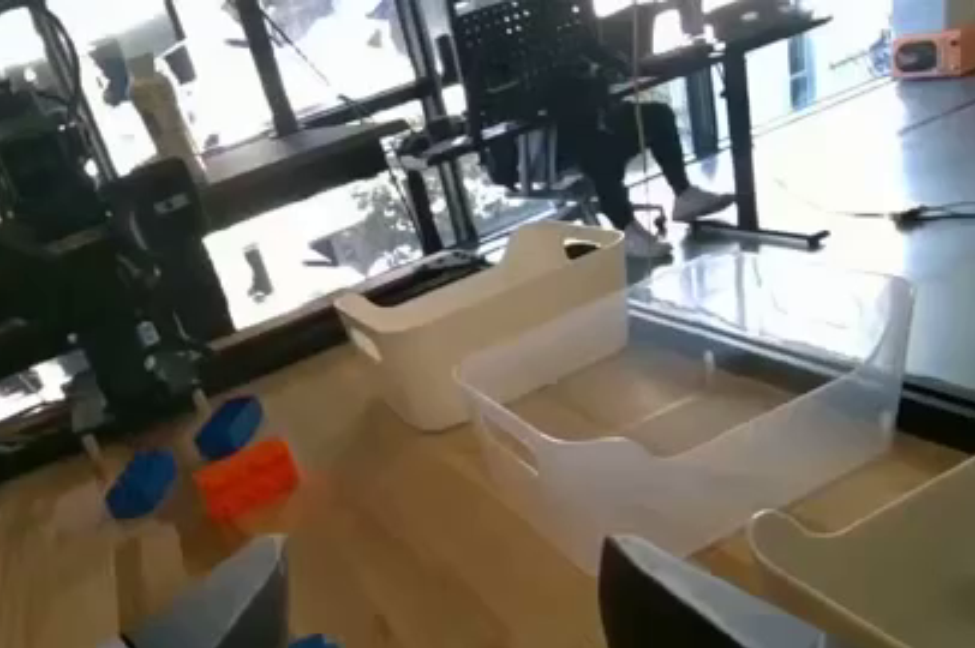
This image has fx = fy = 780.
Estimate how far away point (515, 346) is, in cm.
53.9
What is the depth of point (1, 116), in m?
0.558
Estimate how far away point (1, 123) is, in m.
0.549
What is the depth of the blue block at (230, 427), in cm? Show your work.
True size ≈ 6.4 cm
Opposite edges: (203, 455), (257, 401)
Size in the image = sqrt((257 - 203)^2 + (455 - 401)^2) = 76 px
Distance from the camera = focal length * true size / size in the image = 780 * 6.4 / 76 = 65.7 cm
